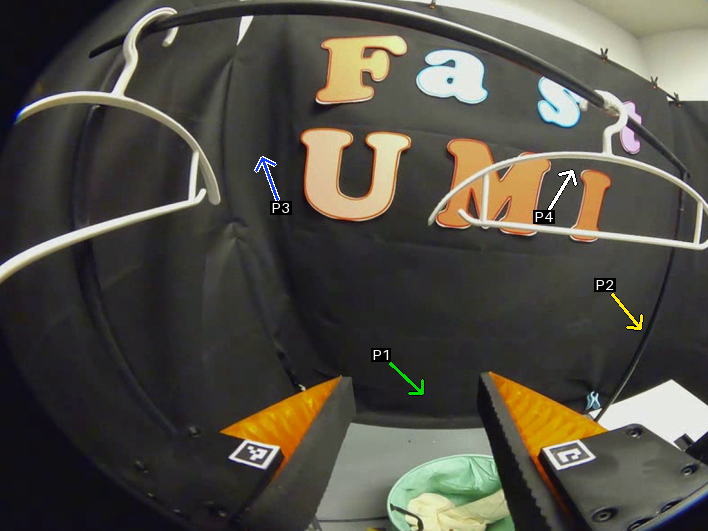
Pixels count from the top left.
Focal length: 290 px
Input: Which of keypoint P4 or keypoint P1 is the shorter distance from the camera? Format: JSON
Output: {"result": "keypoint P4"}
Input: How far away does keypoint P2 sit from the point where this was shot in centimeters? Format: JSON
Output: {"result_cm": 77.3}
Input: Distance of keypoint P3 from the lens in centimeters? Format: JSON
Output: {"result_cm": 85.5}
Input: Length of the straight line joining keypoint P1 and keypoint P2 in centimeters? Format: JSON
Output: {"result_cm": 105.2}
